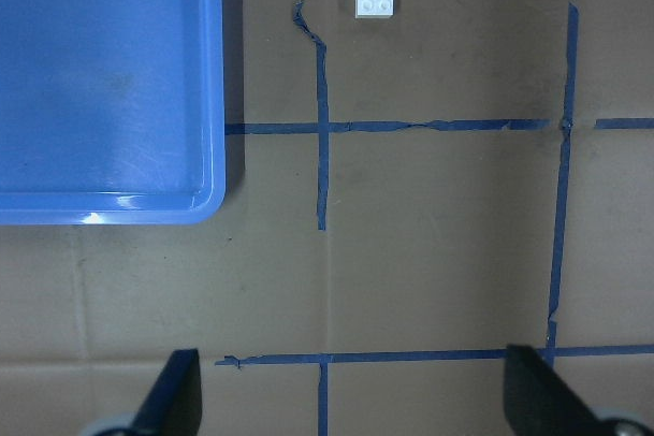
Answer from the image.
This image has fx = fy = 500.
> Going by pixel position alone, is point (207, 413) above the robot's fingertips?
no
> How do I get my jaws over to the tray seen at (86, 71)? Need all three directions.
left 9 inches, up 5 inches and forward 13 inches
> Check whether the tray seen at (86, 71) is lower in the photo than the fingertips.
no
